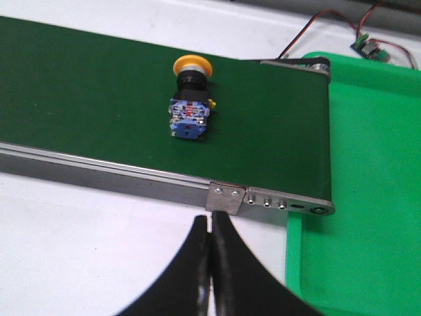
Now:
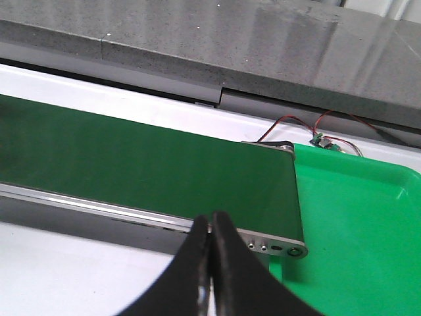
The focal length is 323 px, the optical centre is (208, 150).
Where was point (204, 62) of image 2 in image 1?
out of view
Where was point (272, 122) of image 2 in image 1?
[306, 19]
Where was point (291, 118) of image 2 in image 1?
[330, 14]
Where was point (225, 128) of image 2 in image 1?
[243, 31]
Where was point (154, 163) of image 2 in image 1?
[150, 101]
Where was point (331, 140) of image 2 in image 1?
[378, 44]
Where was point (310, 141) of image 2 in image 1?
[351, 46]
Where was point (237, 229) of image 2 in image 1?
[251, 188]
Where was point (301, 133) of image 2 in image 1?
[341, 35]
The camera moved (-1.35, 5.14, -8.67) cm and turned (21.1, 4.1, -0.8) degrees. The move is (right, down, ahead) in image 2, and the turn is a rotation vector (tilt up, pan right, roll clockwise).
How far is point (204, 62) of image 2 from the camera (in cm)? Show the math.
In image 1: out of view, so can't triangulate
Estimated depth ≈ 57.4 cm
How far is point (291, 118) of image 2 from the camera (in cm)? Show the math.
In image 1: (330, 14)
Lens distortion: small
Corrected for the turn = (330, 14) rotated by (-21.1, -4.1, 0.8) degrees = (297, 143)
Disparity in y = 143 - 118 = 25 px
Pixels from centre = 143 - 150 = -7 px
Depth = (focal length × move down - pixels from centre × move ahead) / disparity = (323 × 5.14 - (-7) × (-8.67)) / 25 = (1660.22 - 60.69) / 25 = 1599.53 / 25 = 64.0 cm
